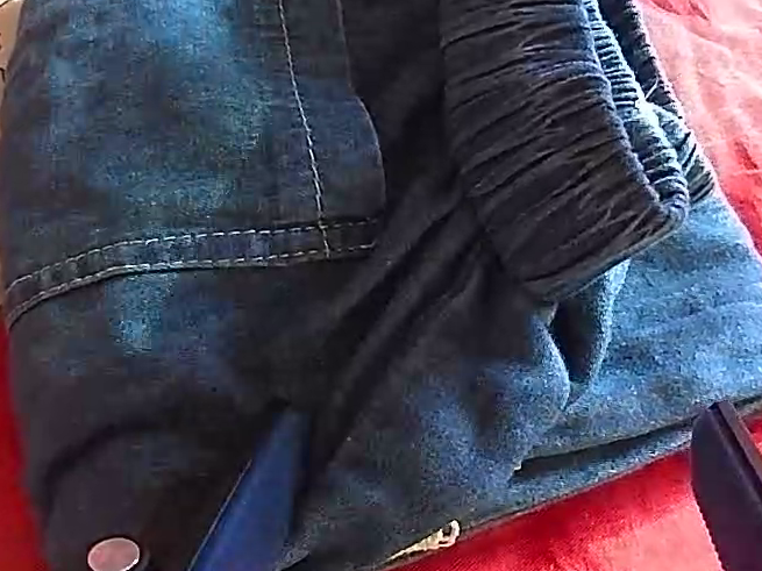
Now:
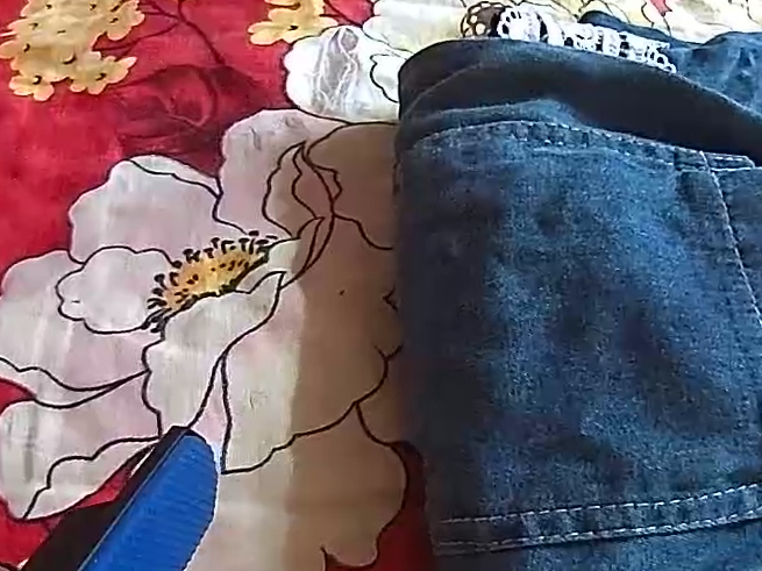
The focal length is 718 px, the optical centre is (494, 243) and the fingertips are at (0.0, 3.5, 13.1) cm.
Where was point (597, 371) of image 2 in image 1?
[114, 129]
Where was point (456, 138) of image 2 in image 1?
out of view
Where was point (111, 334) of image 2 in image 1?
out of view
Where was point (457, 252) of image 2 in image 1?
[34, 61]
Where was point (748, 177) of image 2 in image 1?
out of view
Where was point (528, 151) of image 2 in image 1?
out of view
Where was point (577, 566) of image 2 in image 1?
[82, 313]
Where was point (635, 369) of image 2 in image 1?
[148, 123]
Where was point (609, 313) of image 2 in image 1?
[132, 78]
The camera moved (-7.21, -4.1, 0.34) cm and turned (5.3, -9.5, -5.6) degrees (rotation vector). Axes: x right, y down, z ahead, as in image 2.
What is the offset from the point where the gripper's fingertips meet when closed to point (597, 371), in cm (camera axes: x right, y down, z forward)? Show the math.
Same point in image 1: (114, 129)
Lens distortion: too large to triangulate
Estimated depth: about 13.8 cm
Right of the camera = (x - centre x) * depth / focal length = (597 - 494) * 13.8 / 718 = 2.0 cm
Down from the camera = (y - centre y) * depth / focal length = (371 - 243) * 13.8 / 718 = 2.5 cm
From the fingertips = (right, down, depth) - fingertips = (2.0, 2.5, 13.8) - (0.0, 3.5, 13.1) = (2.0, -1.0, 0.7) cm
Would closing now pinch that exact spot? maybe
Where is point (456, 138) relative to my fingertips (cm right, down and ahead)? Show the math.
Same point in image 1: out of view, so can't triangulate
Estimated depth: about 17.5 cm
Right of the camera = (x - centre x) * depth / focal length = (456 - 494) * 17.5 / 718 = -0.9 cm
Down from the camera = (y - centre y) * depth / focal length = (138 - 243) * 17.5 / 718 = -2.6 cm
From the fingertips = (right, down, depth) - fingertips = (-0.9, -2.6, 17.5) - (0.0, 3.5, 13.1) = (-0.9, -6.1, 4.4) cm
Would closing now pinch that exact spot? no
